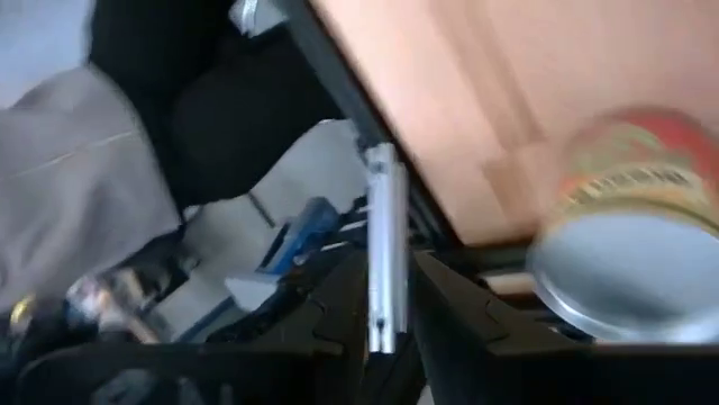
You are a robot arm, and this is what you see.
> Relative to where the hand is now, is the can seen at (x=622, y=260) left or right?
right
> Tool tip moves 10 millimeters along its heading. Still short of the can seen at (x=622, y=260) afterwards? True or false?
true
